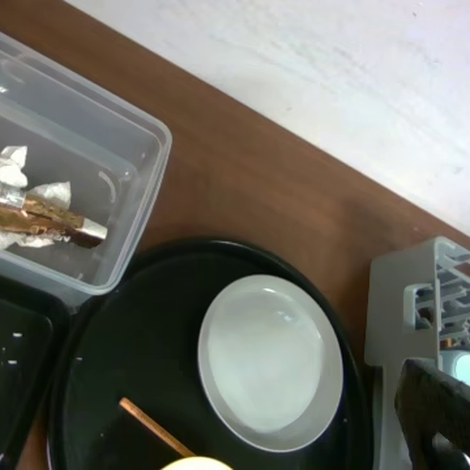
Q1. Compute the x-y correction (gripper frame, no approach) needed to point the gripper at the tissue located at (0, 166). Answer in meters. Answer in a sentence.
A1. To line the gripper up with the tissue located at (0, 166) in its own frame, it should move 0.177 metres to the left and 0.039 metres down.

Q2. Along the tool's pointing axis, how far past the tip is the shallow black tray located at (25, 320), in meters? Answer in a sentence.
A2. Counting only the direction the gripper points, the shallow black tray located at (25, 320) is ahead of the jaw tips by 0.244 metres.

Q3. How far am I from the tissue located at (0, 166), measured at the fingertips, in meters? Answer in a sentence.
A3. The distance from the fingertips to the tissue located at (0, 166) is 0.350 metres.

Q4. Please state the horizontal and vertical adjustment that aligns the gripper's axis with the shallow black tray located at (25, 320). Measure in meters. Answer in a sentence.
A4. The sideways and vertical offset from the gripper's axis to the shallow black tray located at (25, 320) is 0.158 metres to the left and 0.169 metres down.

